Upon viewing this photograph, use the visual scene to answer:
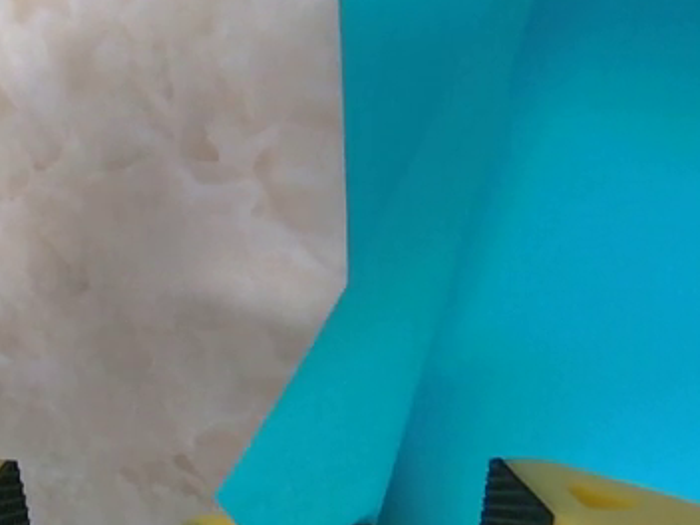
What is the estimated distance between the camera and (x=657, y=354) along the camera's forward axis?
0.523 feet

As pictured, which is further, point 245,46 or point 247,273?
point 247,273

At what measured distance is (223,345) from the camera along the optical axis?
23.3cm

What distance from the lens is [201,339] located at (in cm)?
23.8

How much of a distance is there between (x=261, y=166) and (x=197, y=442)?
0.351 ft

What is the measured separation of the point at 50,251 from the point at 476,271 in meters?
0.165

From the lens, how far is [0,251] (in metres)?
0.287

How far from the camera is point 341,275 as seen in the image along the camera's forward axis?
0.198 m

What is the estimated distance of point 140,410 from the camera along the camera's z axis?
27.2 centimetres

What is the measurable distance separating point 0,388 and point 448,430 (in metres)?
0.224

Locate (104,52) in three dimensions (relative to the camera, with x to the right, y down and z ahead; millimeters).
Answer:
(-70, -60, 215)

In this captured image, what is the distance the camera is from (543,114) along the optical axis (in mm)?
151

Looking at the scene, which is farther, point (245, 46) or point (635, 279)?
point (245, 46)

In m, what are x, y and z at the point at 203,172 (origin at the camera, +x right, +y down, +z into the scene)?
(-0.040, -0.025, 0.211)

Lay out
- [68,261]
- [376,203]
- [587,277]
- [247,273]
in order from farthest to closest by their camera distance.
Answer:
[68,261], [247,273], [376,203], [587,277]

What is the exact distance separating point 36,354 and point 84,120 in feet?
0.373

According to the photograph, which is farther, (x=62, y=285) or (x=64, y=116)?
(x=62, y=285)

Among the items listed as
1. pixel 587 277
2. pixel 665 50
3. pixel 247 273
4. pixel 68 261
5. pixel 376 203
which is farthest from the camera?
pixel 68 261

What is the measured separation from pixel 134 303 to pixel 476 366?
121mm

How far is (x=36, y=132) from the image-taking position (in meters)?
0.247

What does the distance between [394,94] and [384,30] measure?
0.014 metres

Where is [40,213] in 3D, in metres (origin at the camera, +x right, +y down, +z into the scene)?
(-0.108, -0.017, 0.263)

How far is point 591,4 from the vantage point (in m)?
0.140
